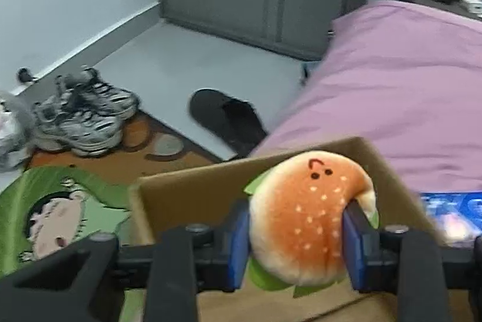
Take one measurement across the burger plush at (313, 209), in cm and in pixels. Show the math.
Actual span ~ 4.9 cm
Edge pixels: (313, 150), (315, 288)
Apparent span = sqrt((315 - 313)**2 + (288 - 150)**2) = 138 px
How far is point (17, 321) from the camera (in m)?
0.055
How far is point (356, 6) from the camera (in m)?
1.316
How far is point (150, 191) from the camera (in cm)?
23.8
